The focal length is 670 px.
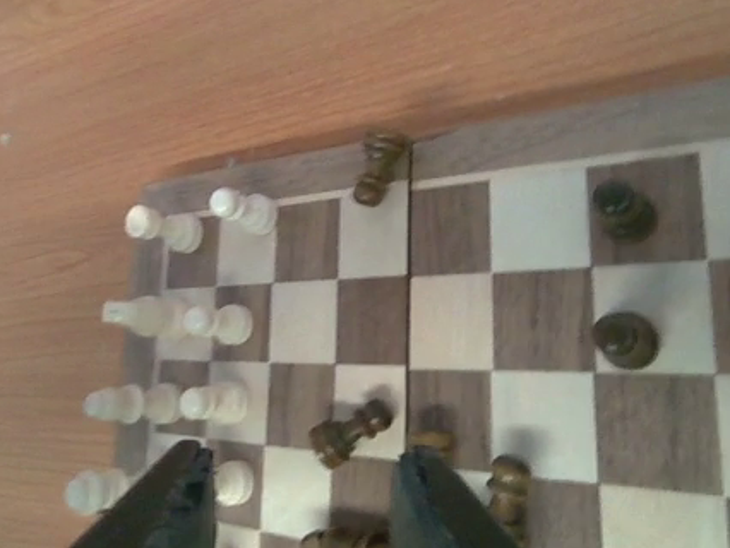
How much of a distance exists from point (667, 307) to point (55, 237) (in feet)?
1.053

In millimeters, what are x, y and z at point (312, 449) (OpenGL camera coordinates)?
(-19, -62, -241)

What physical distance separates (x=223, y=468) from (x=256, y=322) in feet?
0.183

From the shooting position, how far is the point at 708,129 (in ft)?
0.638

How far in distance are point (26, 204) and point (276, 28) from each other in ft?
0.656

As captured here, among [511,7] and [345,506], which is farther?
[511,7]

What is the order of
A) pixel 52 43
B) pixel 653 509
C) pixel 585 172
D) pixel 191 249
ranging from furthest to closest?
1. pixel 52 43
2. pixel 191 249
3. pixel 585 172
4. pixel 653 509

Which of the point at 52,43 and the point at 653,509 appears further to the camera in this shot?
the point at 52,43

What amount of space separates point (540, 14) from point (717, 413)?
150 millimetres

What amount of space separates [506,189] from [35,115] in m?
0.325

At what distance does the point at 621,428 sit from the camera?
0.194 meters

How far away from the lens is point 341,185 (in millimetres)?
251

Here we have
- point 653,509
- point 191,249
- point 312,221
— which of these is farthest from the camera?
point 191,249

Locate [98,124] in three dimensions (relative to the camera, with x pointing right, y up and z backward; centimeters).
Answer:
(-15.4, 8.7, -37.2)

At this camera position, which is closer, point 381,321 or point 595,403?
point 595,403

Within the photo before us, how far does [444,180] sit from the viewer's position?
231 mm

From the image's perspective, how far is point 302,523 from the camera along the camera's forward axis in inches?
9.38

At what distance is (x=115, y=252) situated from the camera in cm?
34.7

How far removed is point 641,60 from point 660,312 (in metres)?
0.091

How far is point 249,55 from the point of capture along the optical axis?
0.321m

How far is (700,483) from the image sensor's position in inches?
7.23

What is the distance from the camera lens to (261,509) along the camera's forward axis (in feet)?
0.812

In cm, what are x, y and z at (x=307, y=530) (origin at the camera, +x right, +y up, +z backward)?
(-2.0, -8.9, -23.7)
